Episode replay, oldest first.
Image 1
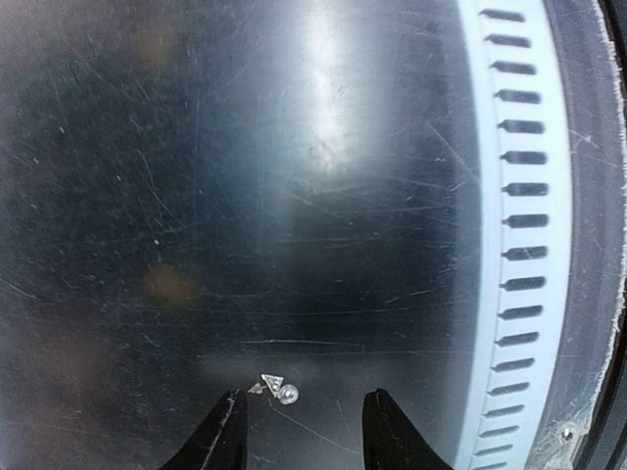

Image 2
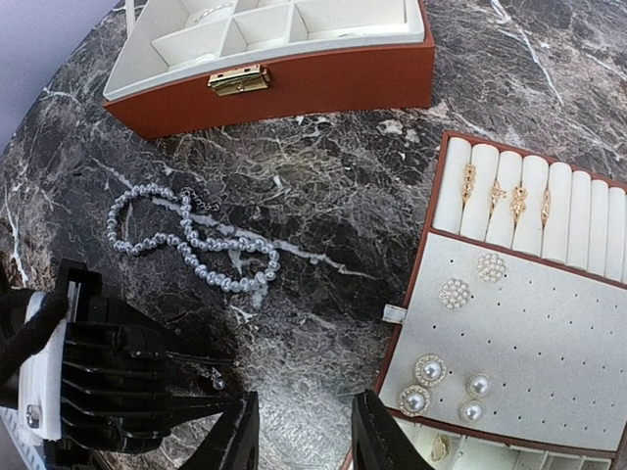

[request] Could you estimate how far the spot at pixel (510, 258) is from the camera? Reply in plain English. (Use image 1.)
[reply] Roughly 9.9 cm.
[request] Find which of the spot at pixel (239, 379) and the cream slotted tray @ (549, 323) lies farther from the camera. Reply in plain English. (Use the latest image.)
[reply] I'd go with the spot at pixel (239, 379).
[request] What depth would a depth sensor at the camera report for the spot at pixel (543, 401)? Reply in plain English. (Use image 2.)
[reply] That's 12.2 cm.
